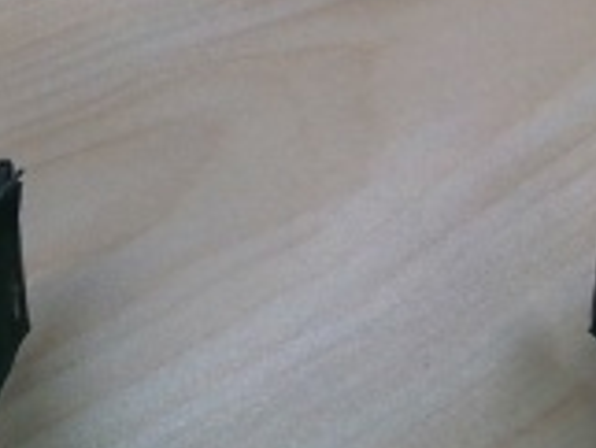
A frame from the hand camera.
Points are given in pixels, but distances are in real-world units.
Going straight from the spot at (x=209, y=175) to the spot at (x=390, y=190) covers 1.1 in.
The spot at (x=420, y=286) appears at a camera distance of 4.7 in.
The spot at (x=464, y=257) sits 4.8 in from the camera.
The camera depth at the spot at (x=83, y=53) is 5.2 in.
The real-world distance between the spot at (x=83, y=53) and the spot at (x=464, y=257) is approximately 2.8 in.
